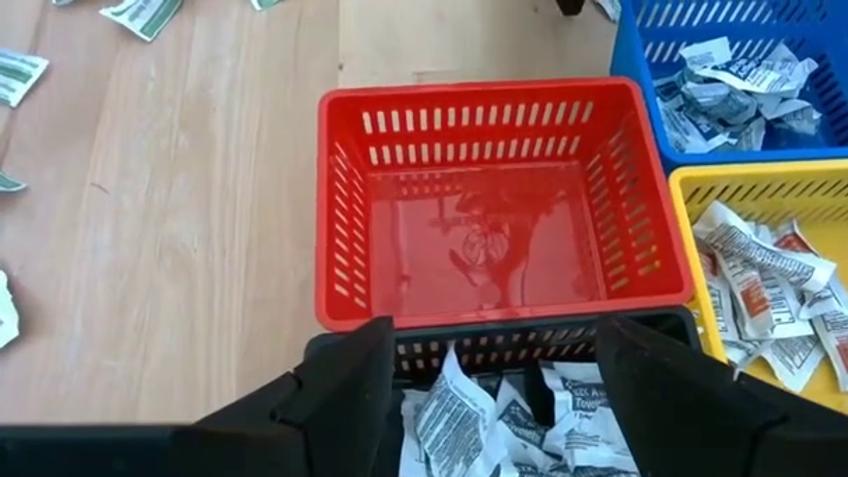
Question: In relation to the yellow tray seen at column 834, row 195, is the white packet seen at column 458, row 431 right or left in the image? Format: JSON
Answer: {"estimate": "left"}

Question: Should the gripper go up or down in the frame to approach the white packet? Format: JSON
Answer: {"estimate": "down"}

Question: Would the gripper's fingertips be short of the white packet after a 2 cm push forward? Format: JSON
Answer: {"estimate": true}

